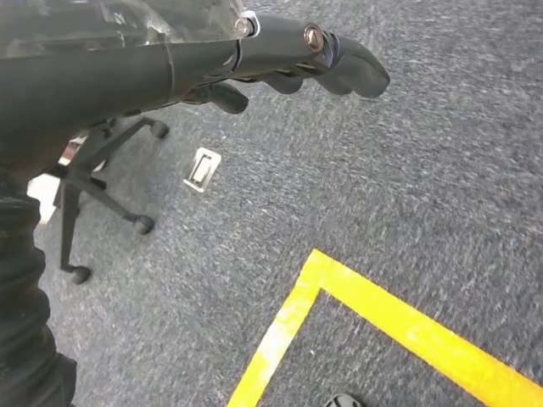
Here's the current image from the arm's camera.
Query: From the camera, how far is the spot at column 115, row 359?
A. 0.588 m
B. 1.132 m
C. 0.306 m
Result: B.
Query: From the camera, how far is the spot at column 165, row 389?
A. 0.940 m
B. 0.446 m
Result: A.
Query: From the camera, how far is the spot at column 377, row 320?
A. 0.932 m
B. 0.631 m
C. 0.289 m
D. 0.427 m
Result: B.
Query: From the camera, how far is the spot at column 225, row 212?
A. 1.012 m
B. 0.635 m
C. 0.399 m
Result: A.
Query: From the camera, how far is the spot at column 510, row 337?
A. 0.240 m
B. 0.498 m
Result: B.
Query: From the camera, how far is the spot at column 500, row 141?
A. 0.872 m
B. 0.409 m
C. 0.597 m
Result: C.
